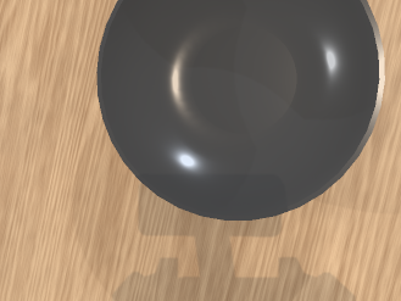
nearer item, the bowl at (240, 74) vs point (363, 128) = point (363, 128)
point-to-point distance the bowl at (240, 74)–point (111, 291) (cm) = 18.2
point (376, 65) depth value (cm) = 31.1
range to point (100, 127) (cm) = 39.6
direct distance point (376, 65)–point (328, 267) (cm) = 13.7
distance between point (100, 127) and point (220, 235) (cm) = 11.5
